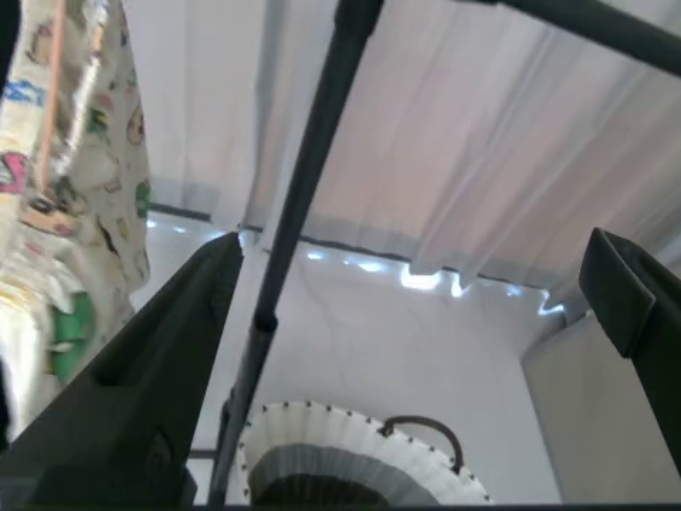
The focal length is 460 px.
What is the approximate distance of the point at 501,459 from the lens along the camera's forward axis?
4.127 ft

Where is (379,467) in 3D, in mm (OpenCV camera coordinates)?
(75, 400, 865)

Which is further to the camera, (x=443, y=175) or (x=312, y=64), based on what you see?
(x=443, y=175)

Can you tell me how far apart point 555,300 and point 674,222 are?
49.5 centimetres

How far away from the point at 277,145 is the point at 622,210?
1.074 m

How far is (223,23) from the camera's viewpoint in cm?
103.8

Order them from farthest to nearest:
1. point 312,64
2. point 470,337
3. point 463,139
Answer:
point 470,337 → point 463,139 → point 312,64

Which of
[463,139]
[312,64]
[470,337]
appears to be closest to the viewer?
[312,64]

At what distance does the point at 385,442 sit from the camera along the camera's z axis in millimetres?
783

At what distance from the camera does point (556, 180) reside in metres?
1.298

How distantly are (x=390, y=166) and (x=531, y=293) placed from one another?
77.0 centimetres

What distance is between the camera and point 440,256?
5.035 ft

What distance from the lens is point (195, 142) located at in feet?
4.309

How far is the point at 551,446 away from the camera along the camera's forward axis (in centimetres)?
129.2

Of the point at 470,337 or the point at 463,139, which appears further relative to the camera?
the point at 470,337

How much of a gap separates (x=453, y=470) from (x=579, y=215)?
101.7 cm

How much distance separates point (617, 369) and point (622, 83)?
727 mm

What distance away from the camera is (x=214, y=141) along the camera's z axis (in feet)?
4.281

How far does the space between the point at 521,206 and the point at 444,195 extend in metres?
0.230

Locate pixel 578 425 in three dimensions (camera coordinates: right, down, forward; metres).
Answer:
(0.662, 0.473, 1.229)

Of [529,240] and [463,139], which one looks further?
[529,240]

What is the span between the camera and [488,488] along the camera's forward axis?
1.202 m

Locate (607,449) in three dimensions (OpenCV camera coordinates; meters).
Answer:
(0.693, 0.502, 1.134)
